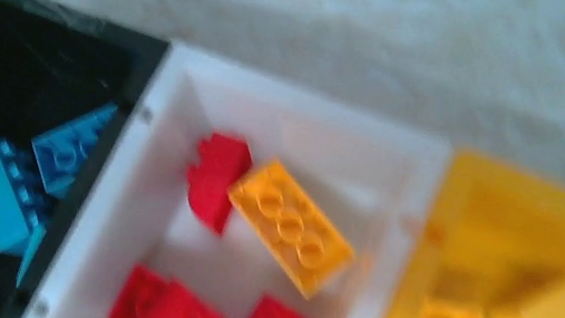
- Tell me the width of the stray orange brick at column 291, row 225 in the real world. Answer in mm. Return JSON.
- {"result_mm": 31}
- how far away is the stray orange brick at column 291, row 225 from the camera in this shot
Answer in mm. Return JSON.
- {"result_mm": 217}
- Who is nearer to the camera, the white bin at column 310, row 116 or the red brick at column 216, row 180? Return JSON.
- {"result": "white bin"}
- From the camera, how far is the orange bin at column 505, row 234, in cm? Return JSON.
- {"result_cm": 18.8}
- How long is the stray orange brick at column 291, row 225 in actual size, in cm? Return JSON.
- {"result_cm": 6.5}
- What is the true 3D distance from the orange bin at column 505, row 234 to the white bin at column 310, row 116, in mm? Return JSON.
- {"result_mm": 100}
